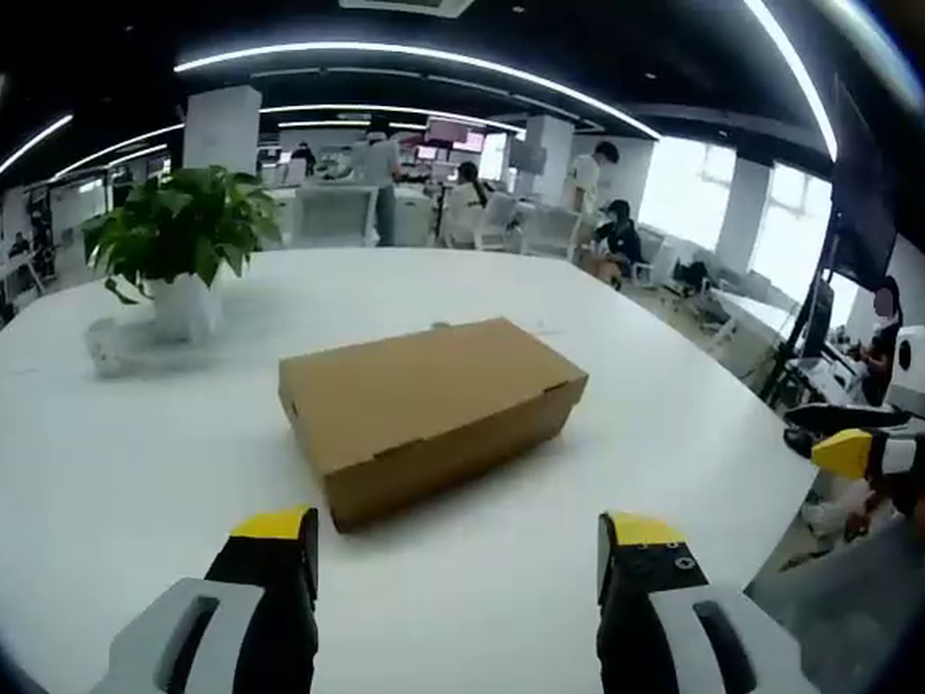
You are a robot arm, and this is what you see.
If x increases rightward in the image, is the image x of the leafy green plant minus the image x of the cardboard lid positive or negative?
negative

If the leafy green plant is handed over to where the cardboard lid sits, which way does it travel in the image, left or right?
right

Turn the image a quarter turn anticlockwise: which of the cardboard lid or the leafy green plant is then nearer the left-hand edge?
the leafy green plant

